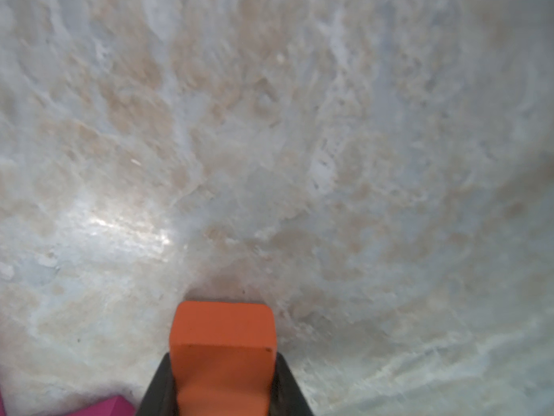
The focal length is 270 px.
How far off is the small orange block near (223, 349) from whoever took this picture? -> That's 2.8 in.
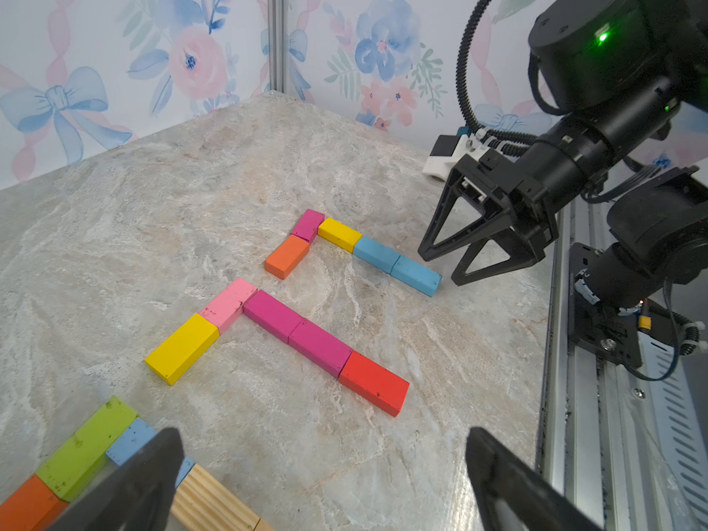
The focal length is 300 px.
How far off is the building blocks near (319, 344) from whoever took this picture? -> That's 11.5 in.
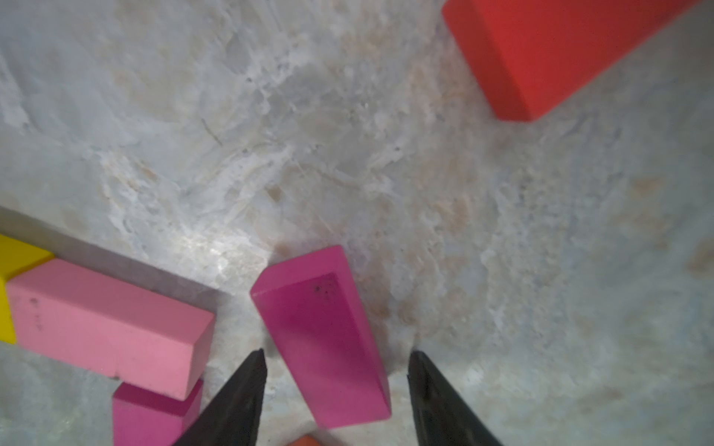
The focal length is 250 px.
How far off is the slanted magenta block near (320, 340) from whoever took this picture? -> That's 3.1 in.
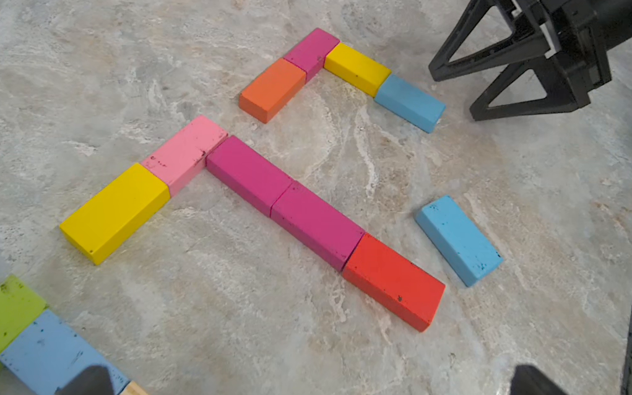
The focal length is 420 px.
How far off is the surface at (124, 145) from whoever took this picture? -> That's 12.2 in.
